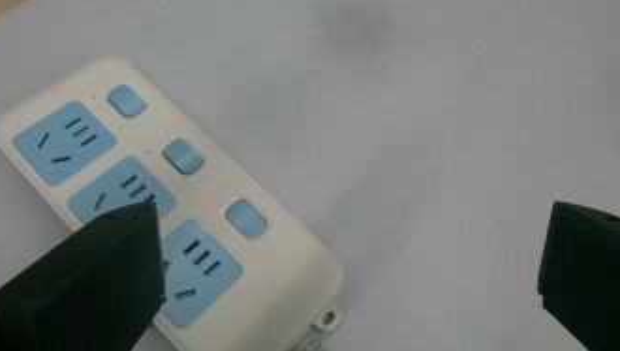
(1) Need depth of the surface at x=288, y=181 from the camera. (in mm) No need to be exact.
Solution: 221
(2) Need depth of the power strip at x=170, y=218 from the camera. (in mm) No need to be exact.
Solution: 175
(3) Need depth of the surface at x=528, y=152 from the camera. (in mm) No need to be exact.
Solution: 246
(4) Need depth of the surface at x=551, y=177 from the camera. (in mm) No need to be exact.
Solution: 240
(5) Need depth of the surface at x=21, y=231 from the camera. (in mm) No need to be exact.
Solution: 195
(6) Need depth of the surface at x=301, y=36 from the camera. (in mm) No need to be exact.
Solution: 267
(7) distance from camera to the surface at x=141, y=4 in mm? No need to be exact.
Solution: 264
